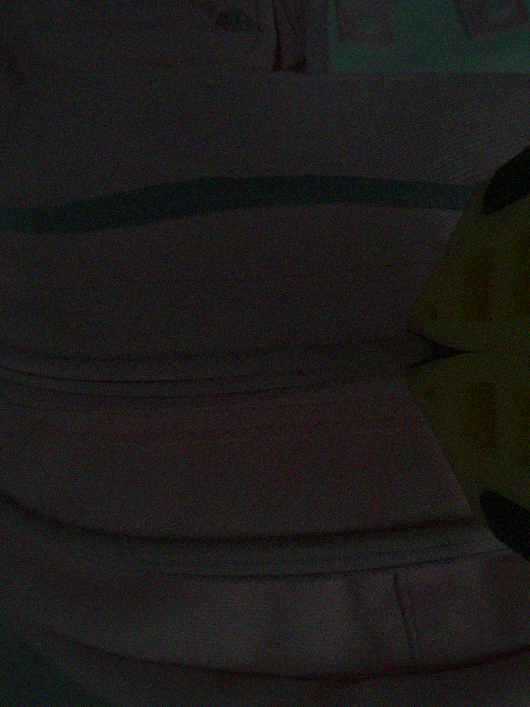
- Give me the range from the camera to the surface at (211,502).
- The camera is 10.7 centimeters from the surface at (211,502).
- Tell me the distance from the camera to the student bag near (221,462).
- Somewhere near 10.8 centimeters.
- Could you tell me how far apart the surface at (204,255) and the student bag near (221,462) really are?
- 5.3 centimeters
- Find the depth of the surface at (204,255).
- 11.3 centimeters from the camera.
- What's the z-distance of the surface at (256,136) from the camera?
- Roughly 11.8 centimeters.
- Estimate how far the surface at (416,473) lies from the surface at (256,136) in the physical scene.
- Best guess: 9.8 centimeters.
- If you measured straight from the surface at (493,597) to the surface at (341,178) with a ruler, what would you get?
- About 11.6 centimeters.
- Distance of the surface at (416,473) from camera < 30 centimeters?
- Yes
